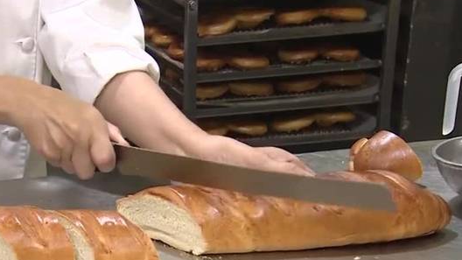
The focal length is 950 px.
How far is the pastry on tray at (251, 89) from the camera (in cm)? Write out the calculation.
Opposite edges: (228, 89), (274, 89)
Actual size ~ 14.1 cm
Size in pixels = 274 - 228 = 46 px
Depth = focal length * actual size / size in pixels = 950 * 14.1 / 46 = 291.2 cm
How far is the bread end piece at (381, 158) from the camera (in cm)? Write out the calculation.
Opposite edges: (350, 151), (422, 164)
Actual size ~ 13.4 cm
Size in pixels = sqrt((422 - 350)**2 + (164 - 151)**2) = 73 px
Depth = focal length * actual size / size in pixels = 950 * 13.4 / 73 = 174.4 cm
